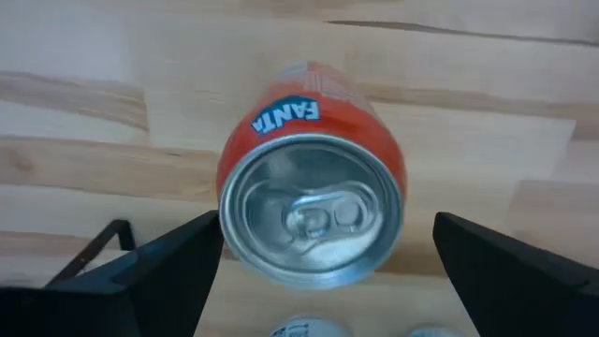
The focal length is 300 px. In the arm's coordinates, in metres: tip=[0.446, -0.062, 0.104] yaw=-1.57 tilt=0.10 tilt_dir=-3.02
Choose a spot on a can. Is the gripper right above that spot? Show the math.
Can: at (311, 174)
Going straight down, the gripper lands at: (330, 224)
Offset right in the image ≈ -0.007 m
Offset up in the image ≈ 0.025 m
Image right, in the arm's axes = (cos(yaw), sin(yaw)) = (cos(-1.57), sin(-1.57)) = (0.001, -1.000)
Image up, in the arm's axes = (-sin(yaw), cos(yaw)) = (1.000, 0.001)
Move = offset right × image right + offset up × image up = -0.007 × (0.001, -1.000) + 0.025 × (1.000, 0.001) = (0.025, 0.007) m
Target = tip + move = (0.446, -0.062) + (0.025, 0.007) = (0.471, -0.055) m
Distance to move = √(0.025² + 0.007²) = 0.026 m
Lined up (within 0.02 m)? 0.026 ≥ 0.02, so no
